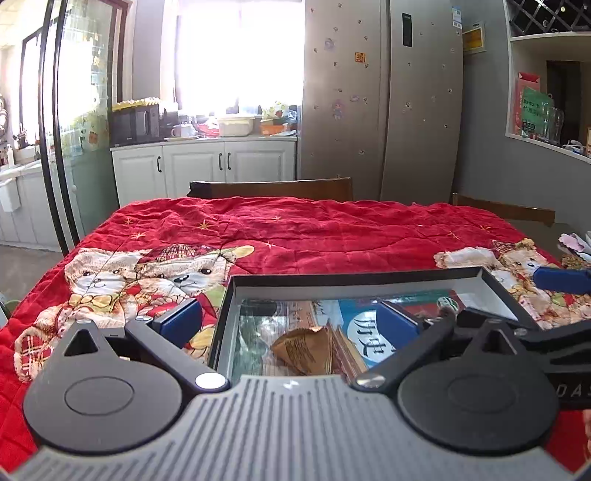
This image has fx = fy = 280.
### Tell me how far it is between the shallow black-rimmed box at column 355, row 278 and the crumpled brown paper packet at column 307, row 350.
Just about 11.7 cm.

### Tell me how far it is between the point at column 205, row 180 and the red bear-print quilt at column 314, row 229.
Just about 146.7 cm.

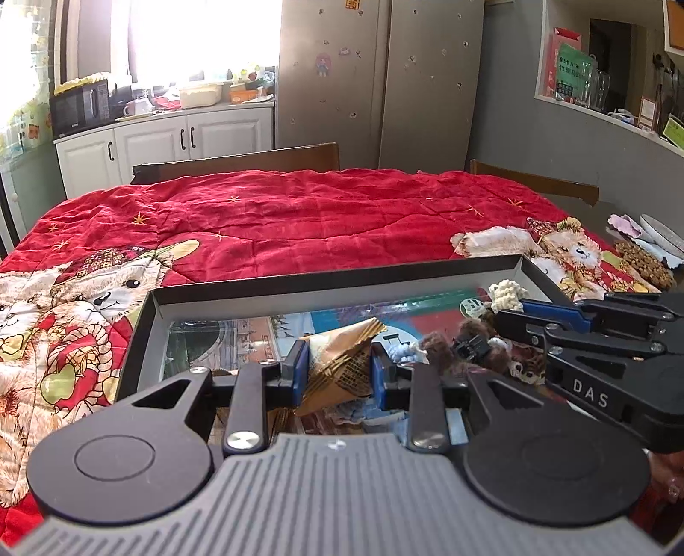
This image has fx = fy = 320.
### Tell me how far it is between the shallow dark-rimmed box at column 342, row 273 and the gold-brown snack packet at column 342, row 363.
Just about 10.3 cm.

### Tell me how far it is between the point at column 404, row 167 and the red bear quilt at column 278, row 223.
Just about 116.4 cm.

